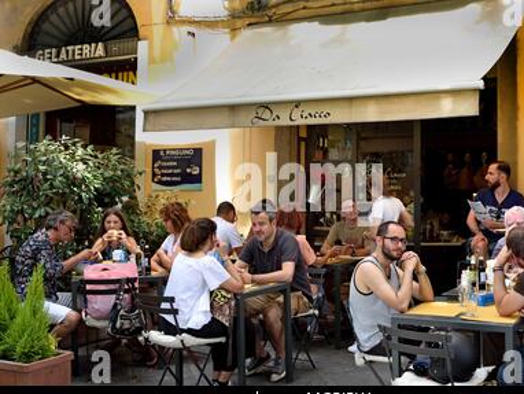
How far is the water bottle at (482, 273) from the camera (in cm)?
537.9
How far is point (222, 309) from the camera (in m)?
4.949
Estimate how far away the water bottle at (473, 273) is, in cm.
506.2
